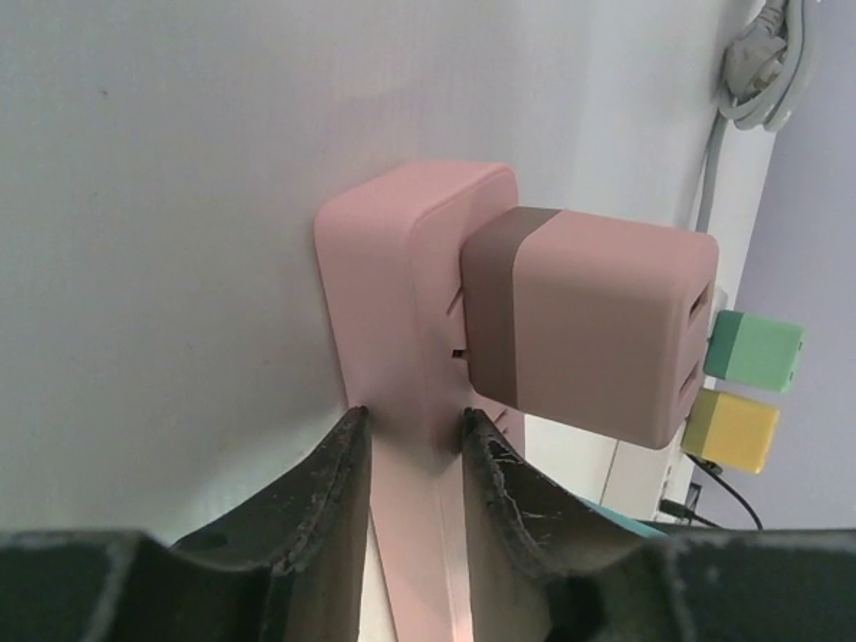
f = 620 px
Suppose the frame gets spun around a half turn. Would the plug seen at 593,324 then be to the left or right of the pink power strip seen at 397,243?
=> Left.
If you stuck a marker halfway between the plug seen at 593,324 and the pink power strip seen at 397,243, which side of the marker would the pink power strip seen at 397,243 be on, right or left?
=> Left.
